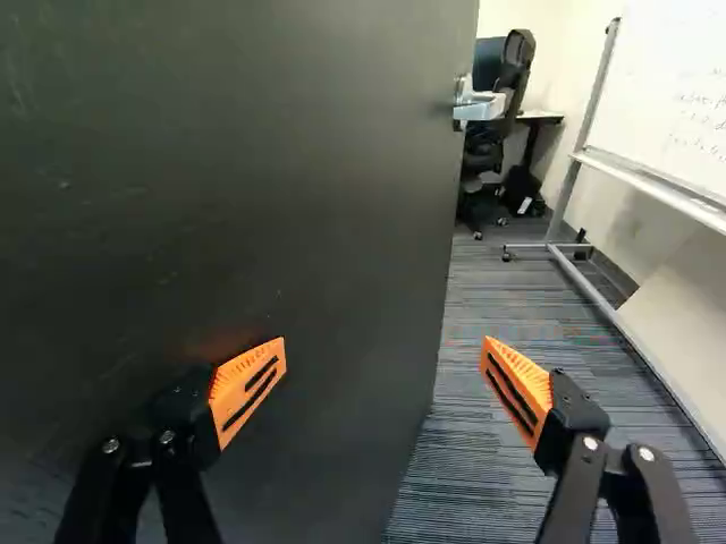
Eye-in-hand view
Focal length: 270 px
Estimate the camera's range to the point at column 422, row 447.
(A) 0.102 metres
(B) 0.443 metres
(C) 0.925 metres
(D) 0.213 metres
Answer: (C) 0.925 metres
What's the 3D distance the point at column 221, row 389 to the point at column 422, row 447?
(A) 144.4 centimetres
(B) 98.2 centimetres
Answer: (B) 98.2 centimetres
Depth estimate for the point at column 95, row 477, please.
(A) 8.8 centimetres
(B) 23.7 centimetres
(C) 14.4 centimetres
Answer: (A) 8.8 centimetres
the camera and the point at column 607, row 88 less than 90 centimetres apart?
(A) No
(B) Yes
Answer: (A) No
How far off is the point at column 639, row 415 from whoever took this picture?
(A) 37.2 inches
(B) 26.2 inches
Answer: (A) 37.2 inches
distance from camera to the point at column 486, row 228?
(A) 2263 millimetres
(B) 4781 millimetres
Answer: (A) 2263 millimetres
